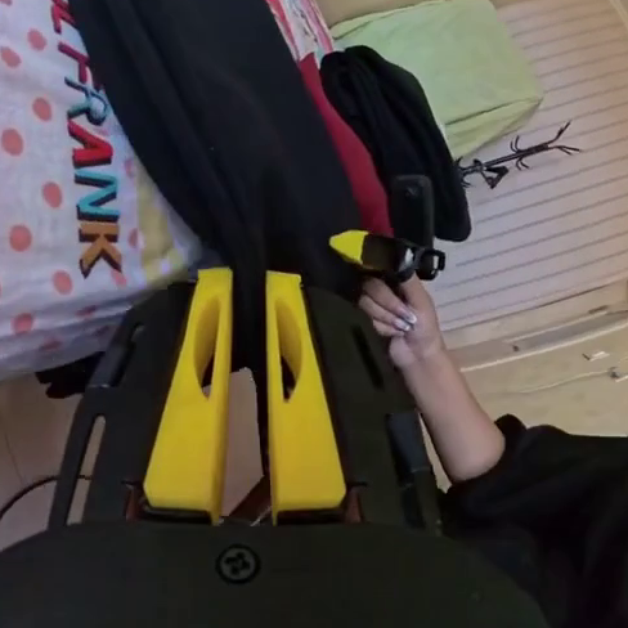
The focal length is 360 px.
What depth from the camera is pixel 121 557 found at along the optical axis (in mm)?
45

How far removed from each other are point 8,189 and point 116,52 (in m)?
0.082

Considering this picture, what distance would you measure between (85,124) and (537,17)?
10.642 ft

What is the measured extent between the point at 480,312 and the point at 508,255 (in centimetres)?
46.8

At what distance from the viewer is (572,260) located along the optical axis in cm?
226.2

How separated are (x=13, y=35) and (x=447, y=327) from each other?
114.20 inches

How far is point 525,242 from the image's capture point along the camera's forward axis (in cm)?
235.7

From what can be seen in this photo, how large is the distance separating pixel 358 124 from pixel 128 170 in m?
0.534

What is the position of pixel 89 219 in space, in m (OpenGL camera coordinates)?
(-0.078, 0.032, -0.108)

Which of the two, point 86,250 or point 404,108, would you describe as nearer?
point 86,250

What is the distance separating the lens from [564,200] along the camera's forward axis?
2.168 meters

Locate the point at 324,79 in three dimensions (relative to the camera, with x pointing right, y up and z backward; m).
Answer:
(0.031, 0.397, -0.541)

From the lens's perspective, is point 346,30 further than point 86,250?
Yes

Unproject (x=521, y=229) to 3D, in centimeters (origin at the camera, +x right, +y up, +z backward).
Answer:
(149.3, 55.6, -233.7)

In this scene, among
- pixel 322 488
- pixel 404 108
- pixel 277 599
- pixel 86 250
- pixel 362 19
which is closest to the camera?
pixel 277 599

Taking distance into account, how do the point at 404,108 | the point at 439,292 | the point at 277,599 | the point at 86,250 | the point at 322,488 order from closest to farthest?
the point at 277,599 → the point at 322,488 → the point at 86,250 → the point at 404,108 → the point at 439,292

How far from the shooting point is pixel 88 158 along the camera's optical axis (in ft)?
0.351

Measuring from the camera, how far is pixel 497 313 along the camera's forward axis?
8.486ft

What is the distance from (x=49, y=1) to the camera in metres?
0.083

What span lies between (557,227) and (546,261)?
0.846ft

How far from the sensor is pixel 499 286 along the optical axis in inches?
99.48

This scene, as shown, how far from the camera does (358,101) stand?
0.551 m
